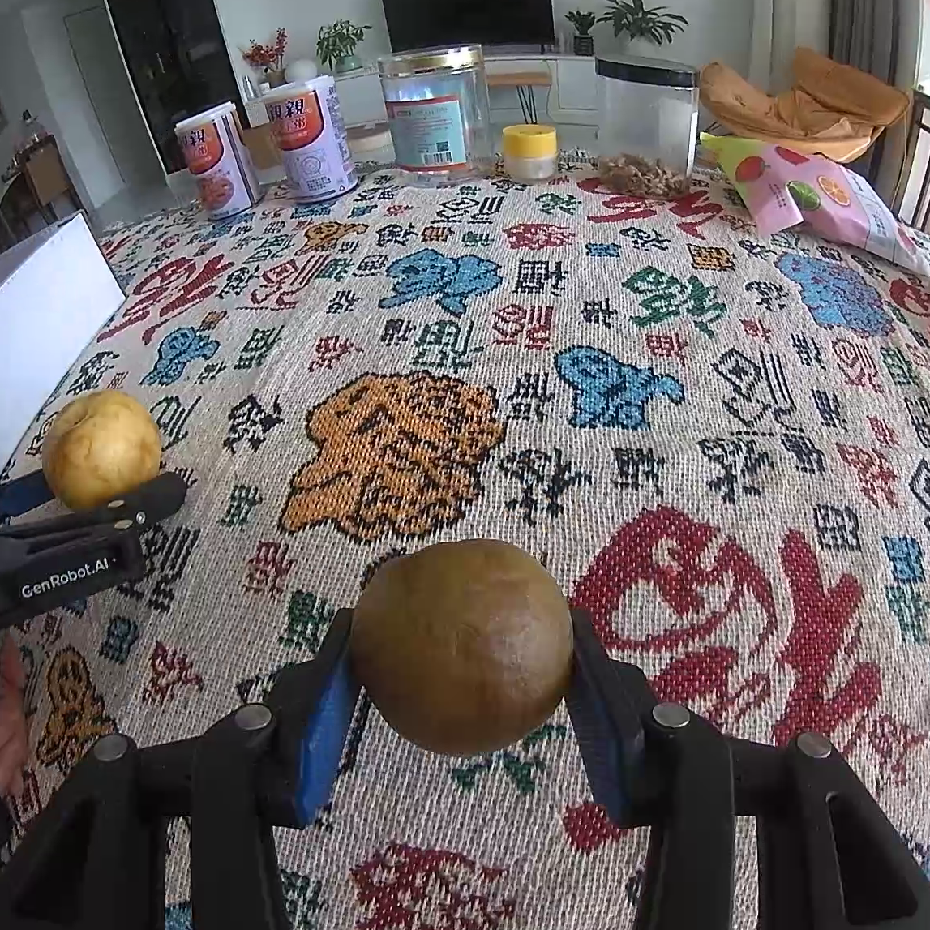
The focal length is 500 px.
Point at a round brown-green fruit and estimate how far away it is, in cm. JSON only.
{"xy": [461, 632], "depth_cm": 8.8}
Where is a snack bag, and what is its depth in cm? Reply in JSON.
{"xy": [786, 186], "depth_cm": 25.3}
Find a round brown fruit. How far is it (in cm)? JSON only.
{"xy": [101, 449], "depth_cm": 17.4}
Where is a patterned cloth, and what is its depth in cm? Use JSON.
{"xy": [755, 449], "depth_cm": 18.1}
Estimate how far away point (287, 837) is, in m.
0.124
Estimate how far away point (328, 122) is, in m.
0.332
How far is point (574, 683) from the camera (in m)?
0.095
